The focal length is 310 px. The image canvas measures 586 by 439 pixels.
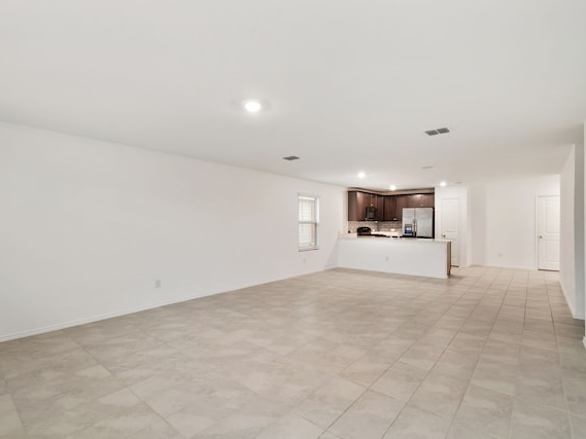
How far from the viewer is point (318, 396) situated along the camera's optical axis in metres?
2.33

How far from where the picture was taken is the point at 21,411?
222 cm

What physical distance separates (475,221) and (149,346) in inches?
363

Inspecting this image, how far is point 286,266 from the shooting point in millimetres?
7170

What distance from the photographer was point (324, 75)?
7.46ft

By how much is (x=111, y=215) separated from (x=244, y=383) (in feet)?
10.2

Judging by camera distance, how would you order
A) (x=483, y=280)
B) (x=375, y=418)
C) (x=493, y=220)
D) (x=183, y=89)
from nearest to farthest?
(x=375, y=418) < (x=183, y=89) < (x=483, y=280) < (x=493, y=220)

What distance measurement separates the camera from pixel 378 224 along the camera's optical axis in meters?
10.8

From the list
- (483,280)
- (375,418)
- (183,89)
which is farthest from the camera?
(483,280)

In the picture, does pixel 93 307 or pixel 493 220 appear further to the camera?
pixel 493 220

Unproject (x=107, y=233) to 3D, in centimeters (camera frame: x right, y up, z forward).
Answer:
(-254, -20, 430)

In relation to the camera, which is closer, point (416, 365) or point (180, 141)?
point (416, 365)

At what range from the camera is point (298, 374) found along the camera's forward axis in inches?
105

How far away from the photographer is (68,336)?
3619 mm

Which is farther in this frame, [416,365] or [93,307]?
[93,307]

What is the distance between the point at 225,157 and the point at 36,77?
288 centimetres

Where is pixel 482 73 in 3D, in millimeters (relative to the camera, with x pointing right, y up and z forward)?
(1384, 1067, 2213)

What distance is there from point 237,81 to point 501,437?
9.87 feet

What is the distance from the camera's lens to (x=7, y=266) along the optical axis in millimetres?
3517

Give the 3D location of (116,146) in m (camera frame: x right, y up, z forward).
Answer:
(-2.46, 1.02, 4.38)

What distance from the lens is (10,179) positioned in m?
3.55

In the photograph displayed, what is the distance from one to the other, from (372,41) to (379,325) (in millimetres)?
3261

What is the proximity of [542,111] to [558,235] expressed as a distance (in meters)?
6.89
